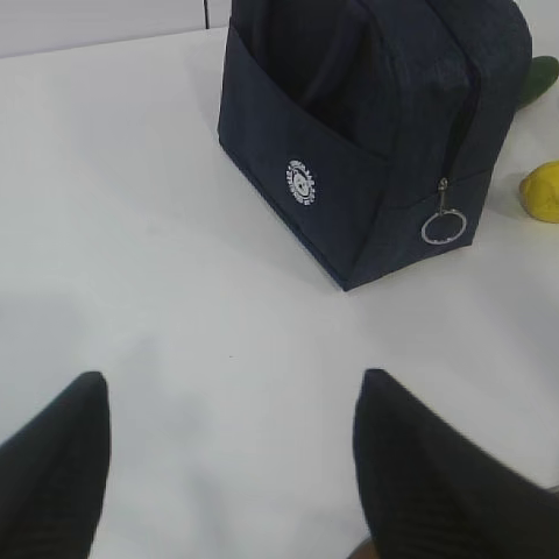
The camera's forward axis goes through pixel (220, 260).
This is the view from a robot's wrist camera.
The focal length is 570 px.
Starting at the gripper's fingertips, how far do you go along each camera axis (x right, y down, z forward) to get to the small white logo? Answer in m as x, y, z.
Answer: [0.060, -0.092, 0.310]
